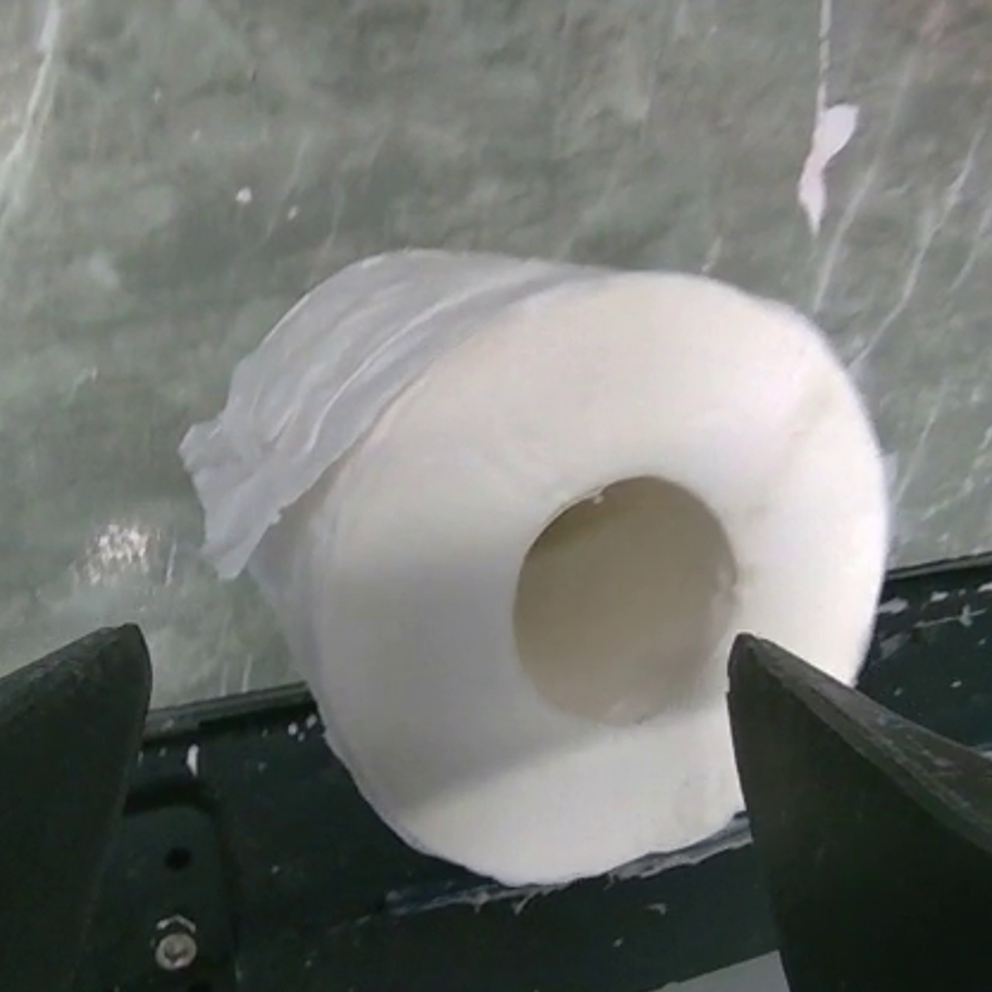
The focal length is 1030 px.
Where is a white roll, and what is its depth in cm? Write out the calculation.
Position in the image: (540, 475)
Edge pixels: (312, 690), (832, 356)
Apparent size = √((832 − 312)² + (690 − 356)²) = 618 px
Real size ≈ 9.7 cm
Depth = focal length × real size ÷ apparent size = 1030 × 9.7 ÷ 618 = 16.2 cm
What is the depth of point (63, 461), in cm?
22.7
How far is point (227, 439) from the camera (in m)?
0.220
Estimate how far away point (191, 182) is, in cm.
22.0
